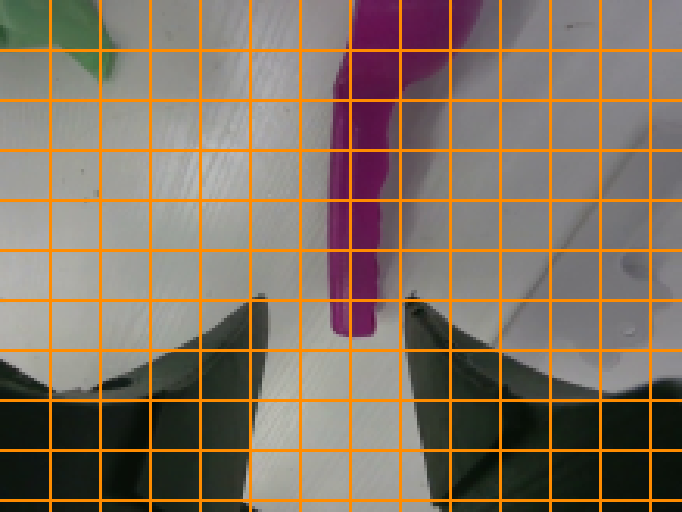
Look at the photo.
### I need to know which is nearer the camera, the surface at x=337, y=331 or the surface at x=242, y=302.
The surface at x=337, y=331

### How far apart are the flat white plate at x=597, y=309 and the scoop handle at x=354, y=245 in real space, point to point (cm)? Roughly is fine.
11 centimeters

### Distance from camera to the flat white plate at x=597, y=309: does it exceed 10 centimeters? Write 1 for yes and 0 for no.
1

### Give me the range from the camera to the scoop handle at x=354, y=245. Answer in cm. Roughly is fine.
18 centimeters

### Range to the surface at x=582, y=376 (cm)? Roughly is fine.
20 centimeters

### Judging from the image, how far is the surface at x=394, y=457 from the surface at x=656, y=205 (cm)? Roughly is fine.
19 centimeters

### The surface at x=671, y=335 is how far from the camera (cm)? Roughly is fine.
19 centimeters

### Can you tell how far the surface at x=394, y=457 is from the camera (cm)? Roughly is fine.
25 centimeters

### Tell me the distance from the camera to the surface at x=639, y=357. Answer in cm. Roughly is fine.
19 centimeters

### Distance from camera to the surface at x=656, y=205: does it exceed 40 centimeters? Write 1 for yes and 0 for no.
0

